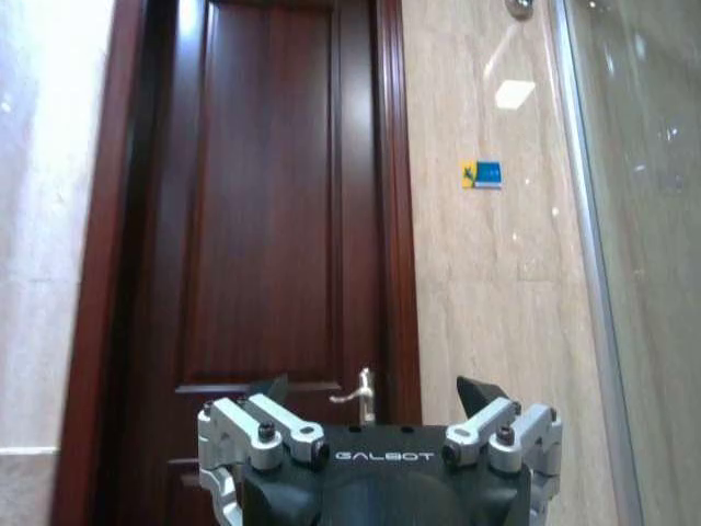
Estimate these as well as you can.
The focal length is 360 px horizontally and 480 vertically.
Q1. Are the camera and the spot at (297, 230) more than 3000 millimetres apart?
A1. no

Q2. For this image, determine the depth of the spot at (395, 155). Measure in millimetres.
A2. 1022 millimetres

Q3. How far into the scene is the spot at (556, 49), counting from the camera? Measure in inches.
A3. 45.4 inches

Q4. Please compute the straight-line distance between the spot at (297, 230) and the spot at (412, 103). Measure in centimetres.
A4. 45.2 centimetres

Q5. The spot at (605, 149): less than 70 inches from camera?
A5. yes

